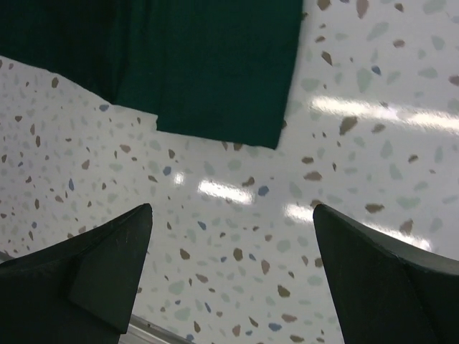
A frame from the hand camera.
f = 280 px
Input: Project the fingertip-to-cloth at (208,64) vector onto the approach axis: how long is it in mm? Answer in a sentence.
Output: That'd be 257 millimetres.
Input: How much lateral travel brings the tool tip in line with the cloth at (208,64) in mm? Tell me briefly.
Output: 33 millimetres left to line up with the cloth at (208,64).
